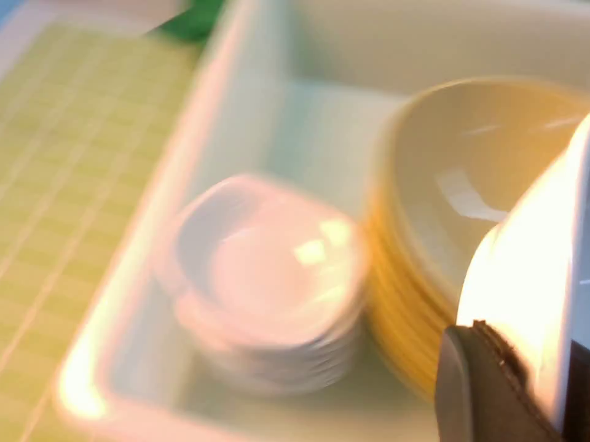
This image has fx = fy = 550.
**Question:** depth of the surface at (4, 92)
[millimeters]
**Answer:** The surface at (4, 92) sits about 619 millimeters away.

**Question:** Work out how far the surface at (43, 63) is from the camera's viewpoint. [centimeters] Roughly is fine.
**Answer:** Around 65 centimeters.

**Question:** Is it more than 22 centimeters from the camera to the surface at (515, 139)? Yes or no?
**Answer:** yes

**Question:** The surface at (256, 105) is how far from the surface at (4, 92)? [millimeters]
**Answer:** About 305 millimeters apart.

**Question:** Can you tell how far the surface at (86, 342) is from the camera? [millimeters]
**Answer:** Estimated at 315 millimeters.

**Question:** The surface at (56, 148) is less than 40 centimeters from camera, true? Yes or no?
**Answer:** no

